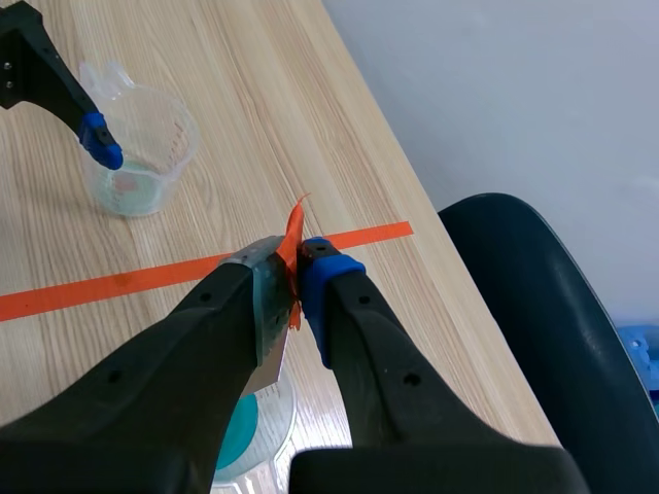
1. Let me know the depth of the spot at (168, 308). Use inches. Format: JSON
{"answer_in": 13.8}
2. Let me know the depth of the orange tag at (292, 261). Use inches. Format: JSON
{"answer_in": 4.8}
3. Let me know the depth of the spot at (106, 208). Use inches. Format: JSON
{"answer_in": 14.1}
4. Let me know the depth of the spot at (363, 322). Use inches. Format: JSON
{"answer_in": 3.2}
5. Let me know the depth of the spot at (243, 357). Use inches. Format: JSON
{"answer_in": 4.0}
6. Let me know the depth of the spot at (578, 269). Use inches. Format: JSON
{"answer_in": 22.0}
7. Estimate the distance from the camera to the spot at (549, 94). Use inches. Format: JSON
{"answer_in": 36.1}
